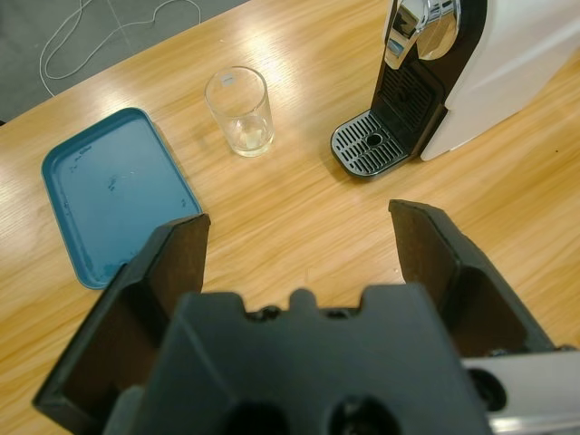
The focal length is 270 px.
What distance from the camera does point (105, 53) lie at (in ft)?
4.893

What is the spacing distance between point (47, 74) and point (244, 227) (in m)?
1.995

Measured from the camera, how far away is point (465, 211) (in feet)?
1.084

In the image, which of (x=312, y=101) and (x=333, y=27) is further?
(x=333, y=27)

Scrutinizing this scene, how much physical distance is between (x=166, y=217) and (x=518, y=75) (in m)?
0.421

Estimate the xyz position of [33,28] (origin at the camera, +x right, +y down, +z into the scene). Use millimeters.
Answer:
(-1714, -1345, 1634)

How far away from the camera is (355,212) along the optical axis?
1.115 ft

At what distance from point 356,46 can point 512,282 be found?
0.396 metres

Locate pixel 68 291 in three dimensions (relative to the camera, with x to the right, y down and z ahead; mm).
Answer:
(-286, 71, 335)

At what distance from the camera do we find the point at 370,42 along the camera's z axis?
0.419 metres

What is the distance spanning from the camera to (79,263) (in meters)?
0.339

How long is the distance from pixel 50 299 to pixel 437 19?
496 millimetres

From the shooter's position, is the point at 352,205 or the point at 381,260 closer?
the point at 381,260

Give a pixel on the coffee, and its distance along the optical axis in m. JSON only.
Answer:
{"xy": [248, 141], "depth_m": 0.349}

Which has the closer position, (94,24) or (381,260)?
(381,260)

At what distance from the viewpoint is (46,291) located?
0.336 metres

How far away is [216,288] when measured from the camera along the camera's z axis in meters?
0.325

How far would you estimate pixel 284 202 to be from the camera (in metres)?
0.351
